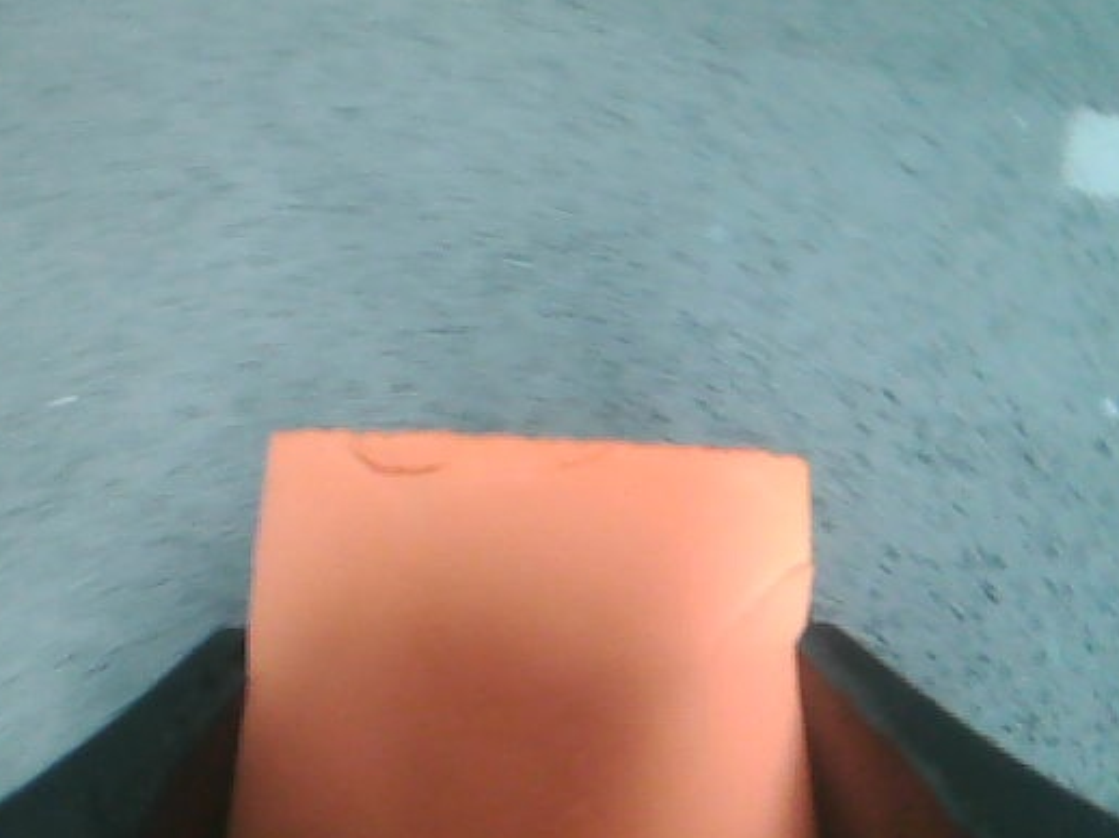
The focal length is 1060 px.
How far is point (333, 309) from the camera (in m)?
0.254
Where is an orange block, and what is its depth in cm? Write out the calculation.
Position in the image: (523, 800)
Edges: (245, 724), (800, 724)
Size in pixels = 800 - 245 = 555 px
Actual size: about 5.5 cm
Distance = focal length * actual size / size in pixels = 1060 * 5.5 / 555 = 10.5 cm
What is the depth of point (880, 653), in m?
0.209
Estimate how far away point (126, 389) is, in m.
0.252
